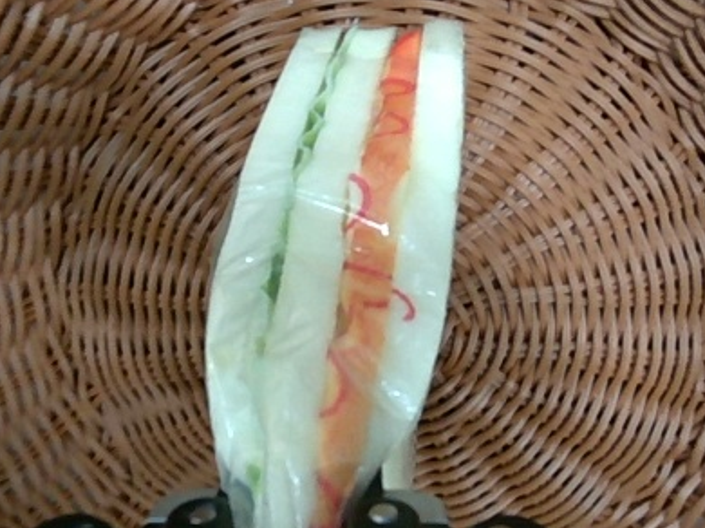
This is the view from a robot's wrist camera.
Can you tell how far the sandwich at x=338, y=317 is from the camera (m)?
Roughly 0.142 m

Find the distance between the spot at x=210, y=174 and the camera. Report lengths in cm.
Roughly 22.3 cm

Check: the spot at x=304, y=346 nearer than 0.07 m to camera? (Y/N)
N

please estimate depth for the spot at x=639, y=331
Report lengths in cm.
Roughly 22.2 cm

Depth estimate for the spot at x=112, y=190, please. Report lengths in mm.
Roughly 229 mm

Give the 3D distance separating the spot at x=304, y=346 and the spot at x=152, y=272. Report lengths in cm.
Roughly 10.9 cm

